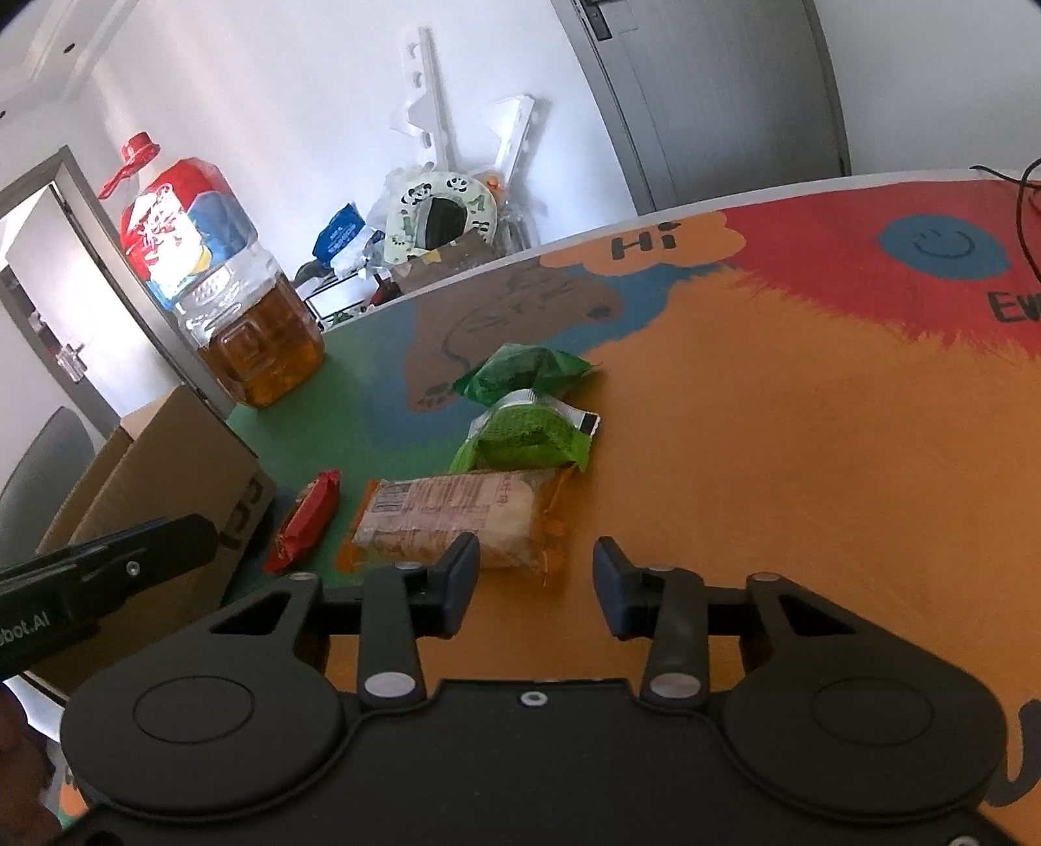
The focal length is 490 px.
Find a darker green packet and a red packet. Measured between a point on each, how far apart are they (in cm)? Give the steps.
Darker green packet: at (518, 365), depth ≈ 22.6 cm
Red packet: at (316, 506), depth ≈ 24.3 cm
Offset in the image plane ≈ 13.2 cm
Depth offset = 24.3 − 22.6 = 1.7 cm
Distance = √(offset in the image plane² + depth offset²) = √(13.2² + 1.7²) = 13.3 cm
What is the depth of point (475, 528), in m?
0.17
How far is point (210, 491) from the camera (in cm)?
23.9
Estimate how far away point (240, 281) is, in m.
0.35
